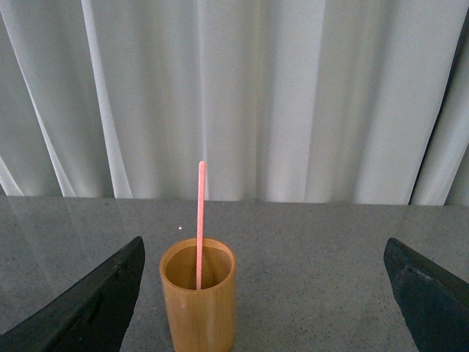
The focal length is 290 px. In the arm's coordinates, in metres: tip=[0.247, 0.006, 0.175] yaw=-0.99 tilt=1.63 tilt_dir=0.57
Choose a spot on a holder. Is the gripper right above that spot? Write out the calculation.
Holder: at (199, 309)
Where the gripper would land: below the image
Gap right in the image ~ -0.047 m
Gap up in the image ~ 0.122 m
Image right, in the arm's axes = (cos(yaw), sin(yaw)) = (cos(-0.99), sin(-0.99)) = (0.549, -0.836)
Image up, in the arm's axes = (-sin(yaw), cos(yaw)) = (0.836, 0.549)
Move = gap right * image right + gap up * image up = -0.047 * (0.549, -0.836) + 0.122 * (0.836, 0.549) = (0.076, 0.106) m
Target = tip + move = (0.247, 0.006) + (0.076, 0.106) = (0.323, 0.112) m
Distance to move = sqrt(0.076**2 + 0.106**2) = 0.130 m
Lined up (within 0.02 m)? 0.130 >= 0.02, so no
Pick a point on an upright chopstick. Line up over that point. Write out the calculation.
Upright chopstick: at (201, 213)
Where the gripper would land: below the image
Gap right in the image ~ -0.048 m
Gap up in the image ~ 0.204 m
Image right, in the arm's axes = (cos(yaw), sin(yaw)) = (cos(-0.99), sin(-0.99)) = (0.549, -0.836)
Image up, in the arm's axes = (-sin(yaw), cos(yaw)) = (0.836, 0.549)
Move = gap right * image right + gap up * image up = -0.048 * (0.549, -0.836) + 0.204 * (0.836, 0.549) = (0.144, 0.152) m
Target = tip + move = (0.247, 0.006) + (0.144, 0.152) = (0.391, 0.158) m
Distance to move = sqrt(0.144**2 + 0.152**2) = 0.209 m
Lined up before the move (within 0.02 m)? 0.209 >= 0.02, so no
